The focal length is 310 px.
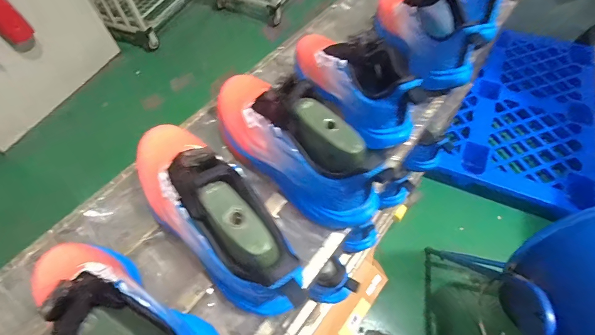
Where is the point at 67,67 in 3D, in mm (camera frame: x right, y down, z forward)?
(-1341, -581, 1781)

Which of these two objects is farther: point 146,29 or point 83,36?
point 146,29

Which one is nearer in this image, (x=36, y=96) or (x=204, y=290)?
(x=204, y=290)

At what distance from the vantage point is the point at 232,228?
0.252 meters

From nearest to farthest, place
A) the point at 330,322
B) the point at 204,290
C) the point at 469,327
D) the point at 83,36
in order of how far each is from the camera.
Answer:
the point at 204,290 → the point at 330,322 → the point at 469,327 → the point at 83,36

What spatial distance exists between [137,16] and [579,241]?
7.702 ft

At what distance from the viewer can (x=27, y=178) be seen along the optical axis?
5.533 feet

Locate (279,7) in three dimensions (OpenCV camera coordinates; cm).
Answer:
(-12.6, -112.1, 214.2)

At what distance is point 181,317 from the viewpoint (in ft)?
0.965

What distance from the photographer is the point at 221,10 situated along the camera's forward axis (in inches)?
92.54

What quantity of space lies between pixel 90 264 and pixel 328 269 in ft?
0.961

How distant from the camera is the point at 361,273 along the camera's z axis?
1.064 metres

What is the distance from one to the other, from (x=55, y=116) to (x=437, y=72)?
208.4 cm

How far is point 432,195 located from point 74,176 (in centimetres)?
200.4

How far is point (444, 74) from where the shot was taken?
1.486ft

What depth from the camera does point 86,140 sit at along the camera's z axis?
5.995 ft

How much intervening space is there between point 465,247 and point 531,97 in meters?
0.849

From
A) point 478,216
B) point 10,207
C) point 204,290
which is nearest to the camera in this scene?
point 204,290

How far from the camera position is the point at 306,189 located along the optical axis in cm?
34.9

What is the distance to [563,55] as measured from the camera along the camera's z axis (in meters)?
1.711

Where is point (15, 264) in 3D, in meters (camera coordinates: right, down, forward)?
(-0.343, 0.118, 0.371)

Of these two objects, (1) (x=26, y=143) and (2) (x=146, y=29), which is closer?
(1) (x=26, y=143)

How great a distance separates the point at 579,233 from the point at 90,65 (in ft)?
7.762
